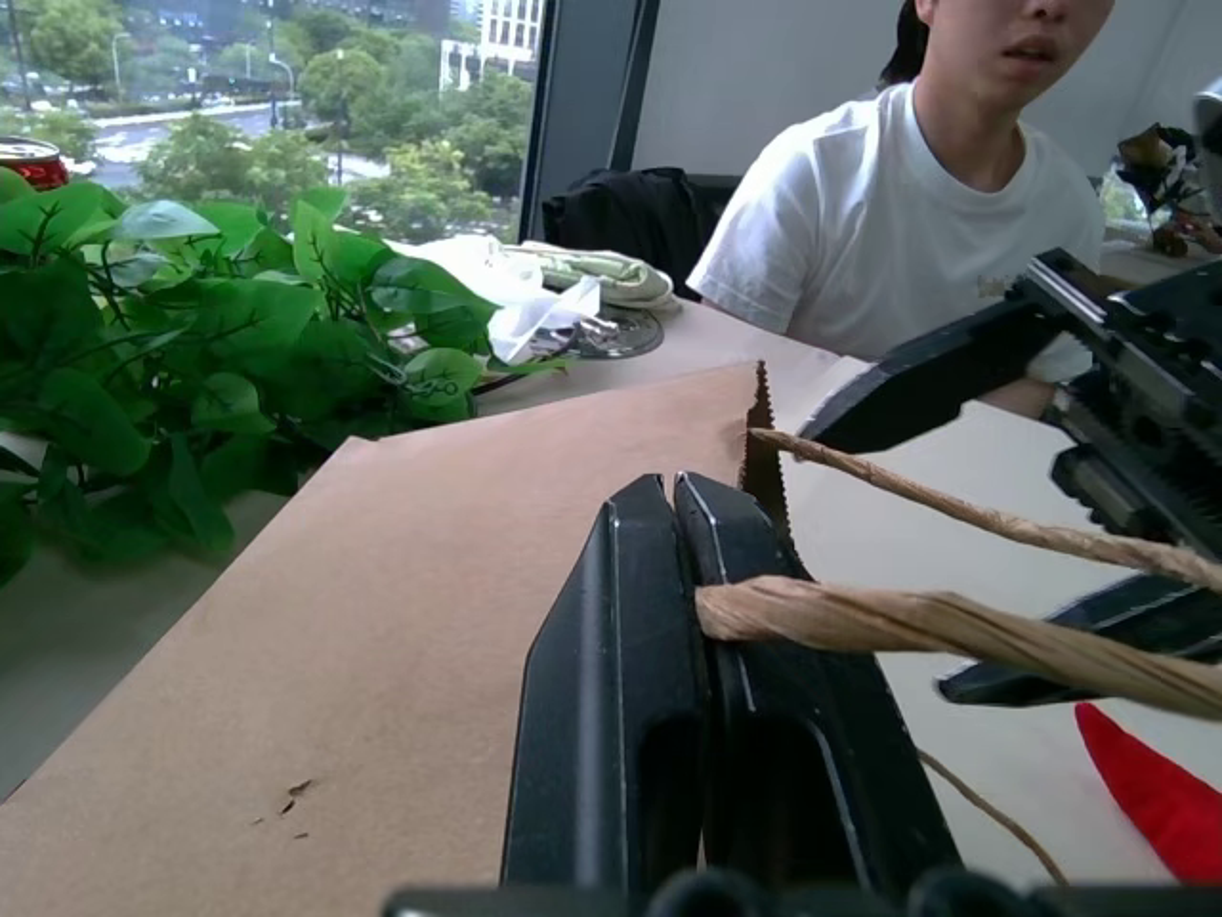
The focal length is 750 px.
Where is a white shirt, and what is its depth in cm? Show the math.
Position in the image: (919, 191)
Edges: (704, 294), (1062, 151)
Size in the image = √((1062 - 704)² + (294 - 151)²) = 386 px
Actual size ≈ 42.9 cm
Distance = focal length · actual size / size in the image = 750 · 42.9 / 386 = 83.4 cm
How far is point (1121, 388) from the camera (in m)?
0.16
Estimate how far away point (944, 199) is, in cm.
81.2
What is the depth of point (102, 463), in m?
0.29
